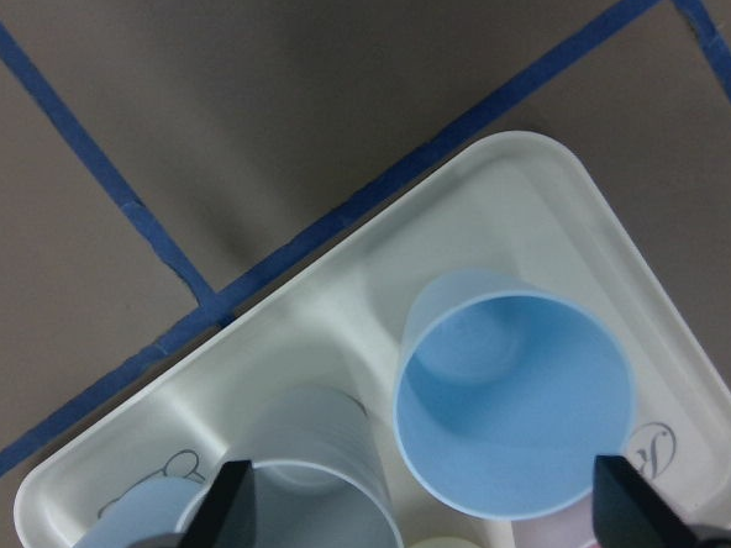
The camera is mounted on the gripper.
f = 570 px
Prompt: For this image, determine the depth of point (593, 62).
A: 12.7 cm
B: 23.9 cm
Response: B

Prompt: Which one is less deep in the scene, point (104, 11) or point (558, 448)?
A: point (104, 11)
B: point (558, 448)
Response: B

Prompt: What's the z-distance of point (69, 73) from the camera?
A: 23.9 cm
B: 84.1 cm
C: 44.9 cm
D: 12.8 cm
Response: A

